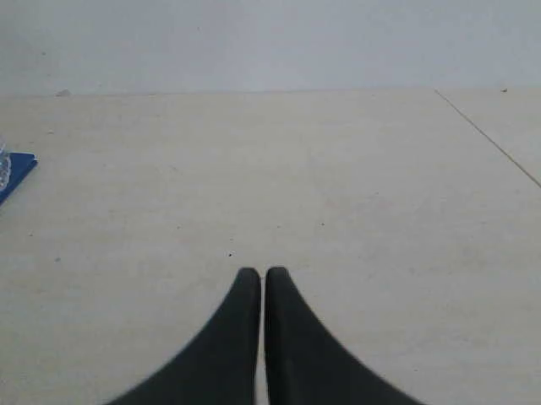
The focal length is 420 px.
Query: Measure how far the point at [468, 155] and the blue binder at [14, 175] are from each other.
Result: ~52.5 centimetres
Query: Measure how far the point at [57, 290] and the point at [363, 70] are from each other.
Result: ~52.6 centimetres
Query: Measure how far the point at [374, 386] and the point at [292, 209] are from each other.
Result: ~35.8 centimetres
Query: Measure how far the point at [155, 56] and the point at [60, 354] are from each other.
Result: ~45.4 centimetres
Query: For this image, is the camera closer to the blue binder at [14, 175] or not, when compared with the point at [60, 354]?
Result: no
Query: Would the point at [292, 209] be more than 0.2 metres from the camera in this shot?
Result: yes
